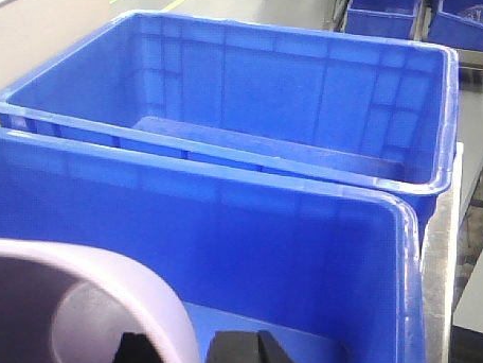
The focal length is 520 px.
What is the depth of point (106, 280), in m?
0.10
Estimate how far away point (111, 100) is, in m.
0.69
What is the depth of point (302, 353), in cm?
45.7
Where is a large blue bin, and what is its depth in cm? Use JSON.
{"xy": [179, 87], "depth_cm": 74.5}
